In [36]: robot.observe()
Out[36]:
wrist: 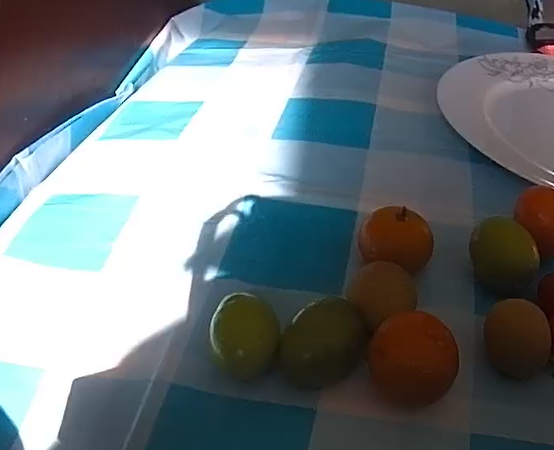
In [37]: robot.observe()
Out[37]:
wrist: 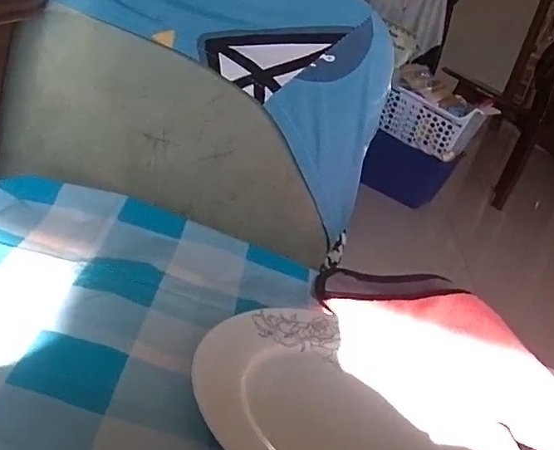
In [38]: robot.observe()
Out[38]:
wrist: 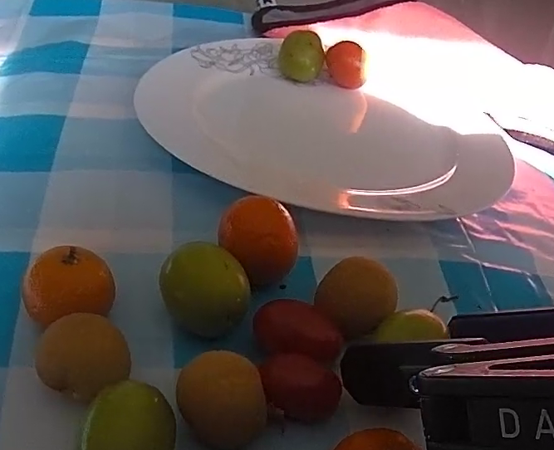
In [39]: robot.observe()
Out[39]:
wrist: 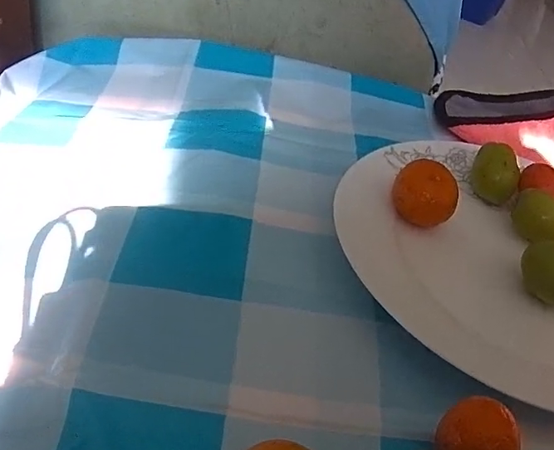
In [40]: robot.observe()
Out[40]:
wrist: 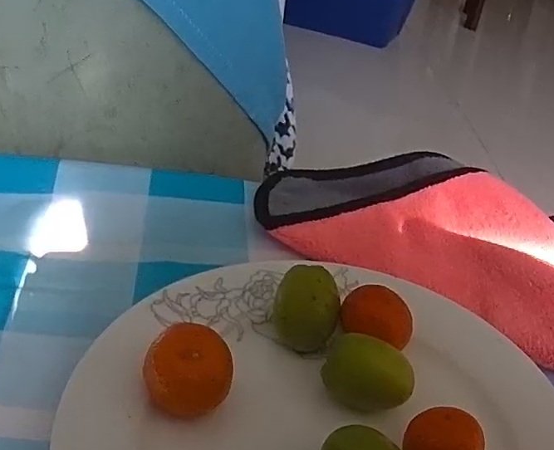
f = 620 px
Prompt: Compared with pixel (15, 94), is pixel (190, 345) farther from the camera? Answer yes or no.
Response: no

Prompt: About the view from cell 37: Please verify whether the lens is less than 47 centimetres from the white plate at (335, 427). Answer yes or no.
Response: yes

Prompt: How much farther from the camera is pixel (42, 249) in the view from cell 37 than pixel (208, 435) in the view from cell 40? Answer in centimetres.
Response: 21.7

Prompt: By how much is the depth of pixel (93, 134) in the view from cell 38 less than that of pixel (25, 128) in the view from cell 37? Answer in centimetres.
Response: 20.9

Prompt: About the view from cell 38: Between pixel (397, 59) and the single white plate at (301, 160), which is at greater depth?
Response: pixel (397, 59)

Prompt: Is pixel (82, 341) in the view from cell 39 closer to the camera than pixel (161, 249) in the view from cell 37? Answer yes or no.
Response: yes

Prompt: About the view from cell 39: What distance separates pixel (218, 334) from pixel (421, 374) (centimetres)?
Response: 8.2

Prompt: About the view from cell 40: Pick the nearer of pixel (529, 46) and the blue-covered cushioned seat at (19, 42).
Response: blue-covered cushioned seat at (19, 42)

